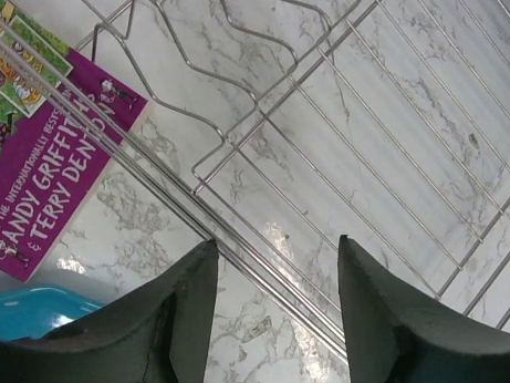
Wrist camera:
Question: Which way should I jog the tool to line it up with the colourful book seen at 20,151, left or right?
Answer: Left

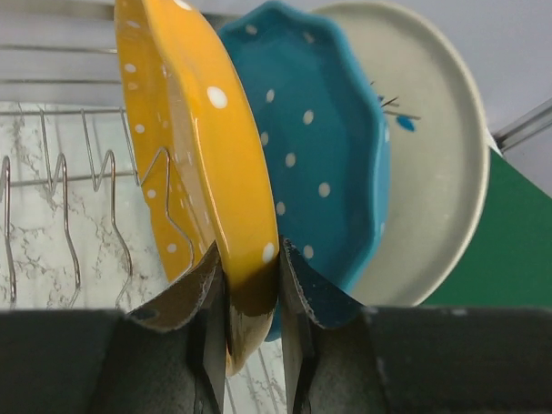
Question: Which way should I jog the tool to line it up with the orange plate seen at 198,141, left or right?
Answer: Left

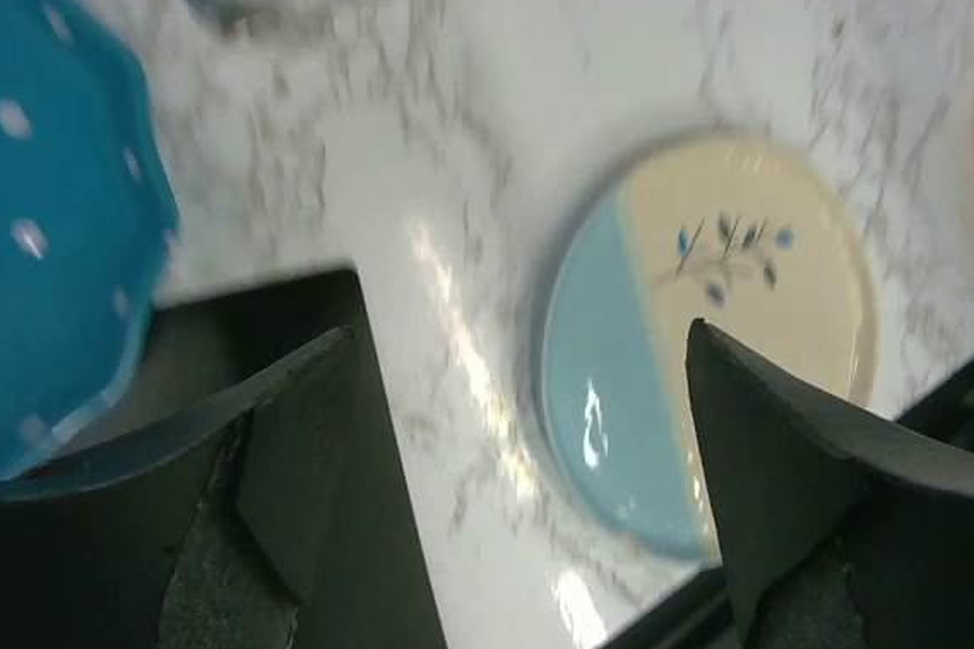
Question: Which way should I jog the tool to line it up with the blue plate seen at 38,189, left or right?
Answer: Left

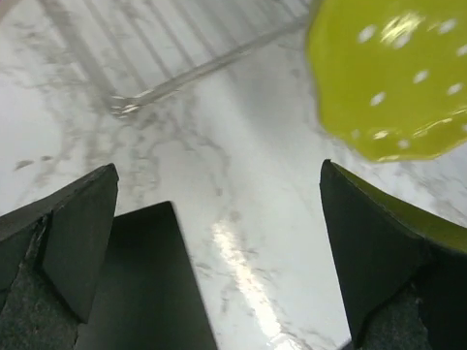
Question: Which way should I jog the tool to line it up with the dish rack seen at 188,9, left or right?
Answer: Left

